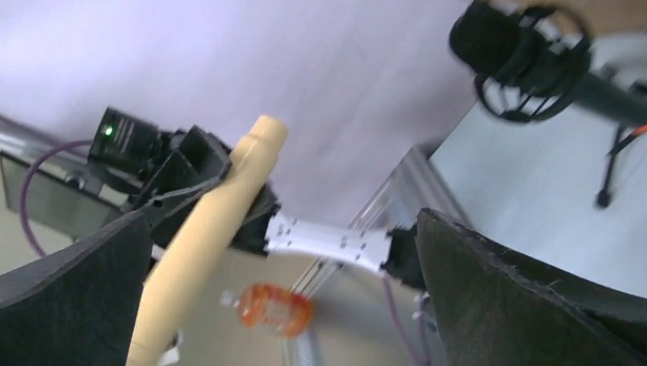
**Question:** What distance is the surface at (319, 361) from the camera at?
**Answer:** The surface at (319, 361) has a depth from the camera of 38.0 inches.

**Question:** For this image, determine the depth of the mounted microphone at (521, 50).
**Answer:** The mounted microphone at (521, 50) appears at a camera distance of 13.2 inches.

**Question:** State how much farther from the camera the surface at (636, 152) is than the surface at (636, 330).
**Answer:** The range offset of the surface at (636, 152) beyond the surface at (636, 330) is 19.8 inches.

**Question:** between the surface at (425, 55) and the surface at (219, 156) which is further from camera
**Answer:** In terms of distance to the camera, between the surface at (425, 55) and the surface at (219, 156) the larger belongs to the surface at (425, 55).

